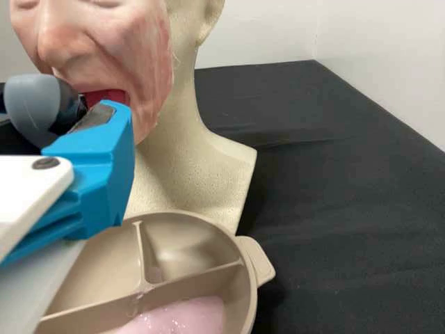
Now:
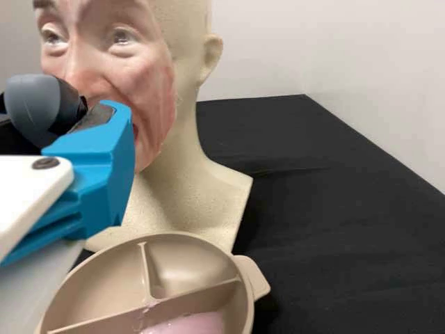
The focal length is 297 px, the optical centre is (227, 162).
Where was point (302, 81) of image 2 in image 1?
[312, 45]
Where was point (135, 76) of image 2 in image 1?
[124, 31]
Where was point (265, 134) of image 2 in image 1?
[272, 103]
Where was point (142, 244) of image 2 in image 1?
[137, 223]
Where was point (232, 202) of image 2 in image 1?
[236, 178]
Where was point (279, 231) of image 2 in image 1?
[286, 208]
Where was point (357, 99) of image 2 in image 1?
[372, 65]
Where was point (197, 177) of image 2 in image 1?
[197, 150]
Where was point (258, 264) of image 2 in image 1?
[262, 246]
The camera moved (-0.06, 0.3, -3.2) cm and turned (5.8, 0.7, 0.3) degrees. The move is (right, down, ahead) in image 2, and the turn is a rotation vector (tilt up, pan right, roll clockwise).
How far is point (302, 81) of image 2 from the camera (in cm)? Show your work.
In image 1: (312, 45)
Lens distortion: small
Corrected for the turn = (312, 45) rotated by (-5.8, -0.7, -0.3) degrees = (305, 78)
Disparity in x = 305 - 302 = 3 px, too small to triangulate
Depth by eye: about 103.6 cm
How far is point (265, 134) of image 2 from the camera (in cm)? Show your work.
In image 1: (272, 103)
Lens distortion: small
Corrected for the turn = (272, 103) rotated by (-5.8, -0.7, -0.3) degrees = (267, 134)
Disparity in x = 267 - 265 = 2 px, too small to triangulate
Depth by eye: about 72.4 cm
